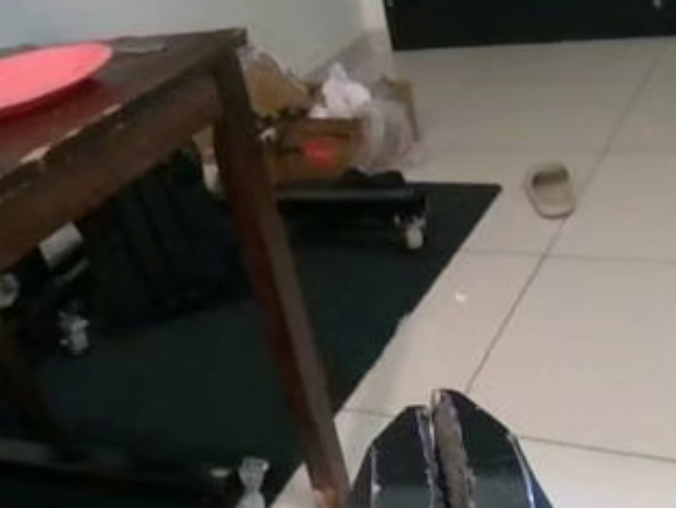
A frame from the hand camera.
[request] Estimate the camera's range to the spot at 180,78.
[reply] approximately 819 millimetres
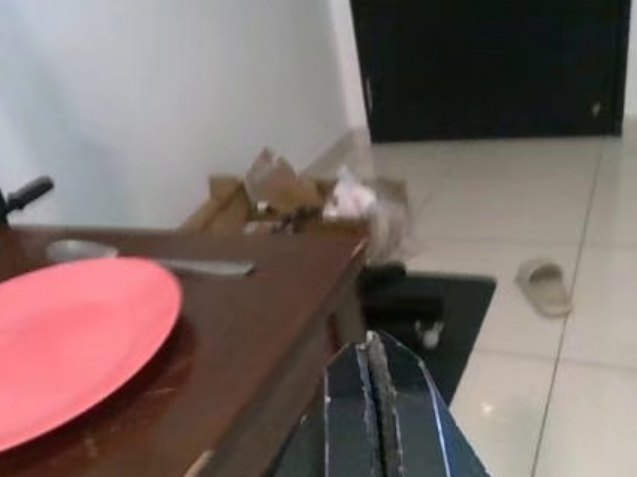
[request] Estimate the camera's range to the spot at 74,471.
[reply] approximately 291 millimetres
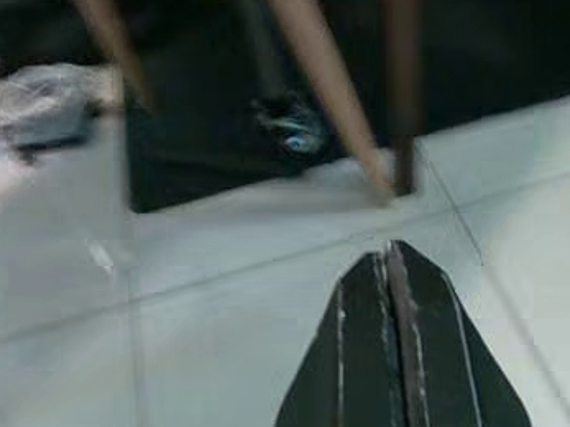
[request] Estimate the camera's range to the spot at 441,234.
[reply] approximately 1037 millimetres
